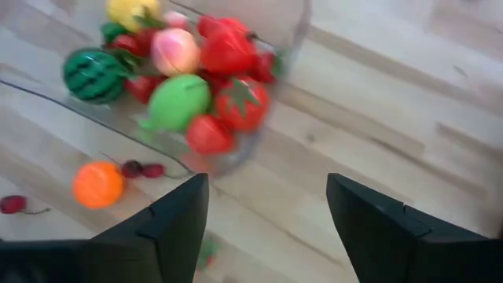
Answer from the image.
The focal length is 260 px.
Is nudging the green fruit near x=181, y=98 to the left in the camera frame the way to close the gap between it and the gripper?
No

A graduated filter darkens the photo progressively toward its bottom edge. Which of the green fruit near x=181, y=98 or the red cherry near x=154, y=170 gets darkened more?
The red cherry

From the viewpoint of someone looking back toward the camera, is the red cherry near x=154, y=170 on their left or right?
Right

